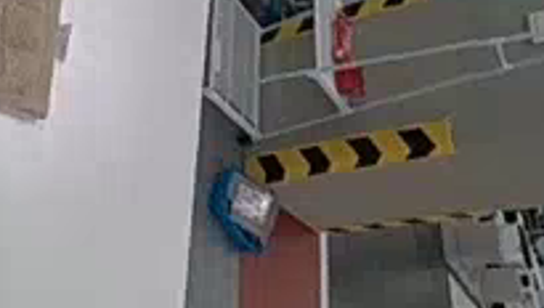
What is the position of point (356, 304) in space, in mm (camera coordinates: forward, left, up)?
(3425, -472, -862)

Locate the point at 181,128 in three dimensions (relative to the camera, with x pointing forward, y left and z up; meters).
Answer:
(0.450, 0.072, 0.020)

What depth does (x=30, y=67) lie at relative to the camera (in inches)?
12.22

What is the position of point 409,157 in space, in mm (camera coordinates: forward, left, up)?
(2173, -490, -13)

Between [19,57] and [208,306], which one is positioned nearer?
[19,57]

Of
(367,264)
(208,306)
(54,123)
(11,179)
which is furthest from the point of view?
(367,264)

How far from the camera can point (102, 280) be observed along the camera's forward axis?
338 mm

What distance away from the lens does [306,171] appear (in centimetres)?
232.7

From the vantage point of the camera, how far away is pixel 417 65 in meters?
2.248

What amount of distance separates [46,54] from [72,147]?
57 millimetres

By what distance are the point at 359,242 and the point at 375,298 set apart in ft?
1.314

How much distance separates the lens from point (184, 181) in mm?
439

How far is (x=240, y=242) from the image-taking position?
7.128ft

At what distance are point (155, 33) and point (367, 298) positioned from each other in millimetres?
3434

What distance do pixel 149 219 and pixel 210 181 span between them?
1.718 metres

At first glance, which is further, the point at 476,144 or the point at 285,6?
the point at 285,6

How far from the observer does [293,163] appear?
2.331m

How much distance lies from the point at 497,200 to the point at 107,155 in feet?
8.000

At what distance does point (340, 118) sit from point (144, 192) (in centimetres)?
191.7

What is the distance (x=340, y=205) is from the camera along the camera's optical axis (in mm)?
2633

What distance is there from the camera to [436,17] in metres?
2.295

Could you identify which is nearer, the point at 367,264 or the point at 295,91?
the point at 295,91

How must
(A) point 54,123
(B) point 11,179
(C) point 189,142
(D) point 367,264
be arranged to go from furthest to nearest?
(D) point 367,264, (C) point 189,142, (A) point 54,123, (B) point 11,179
